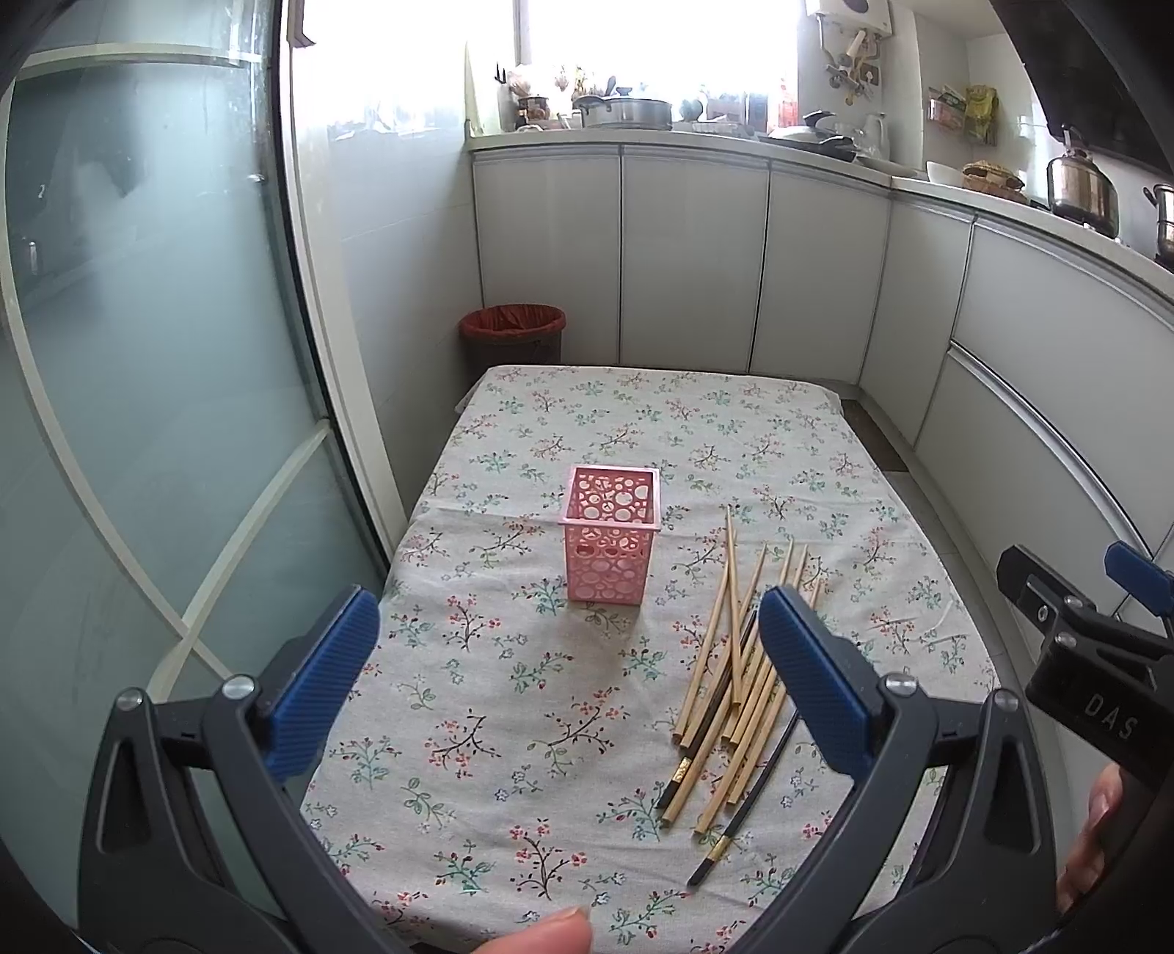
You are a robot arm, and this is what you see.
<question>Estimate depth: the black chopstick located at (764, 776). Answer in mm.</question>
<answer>243</answer>
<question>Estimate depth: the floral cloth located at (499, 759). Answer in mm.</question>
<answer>268</answer>
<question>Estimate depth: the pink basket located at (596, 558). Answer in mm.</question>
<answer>357</answer>
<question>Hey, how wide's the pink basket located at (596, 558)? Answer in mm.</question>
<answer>68</answer>
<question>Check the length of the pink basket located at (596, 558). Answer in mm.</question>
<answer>119</answer>
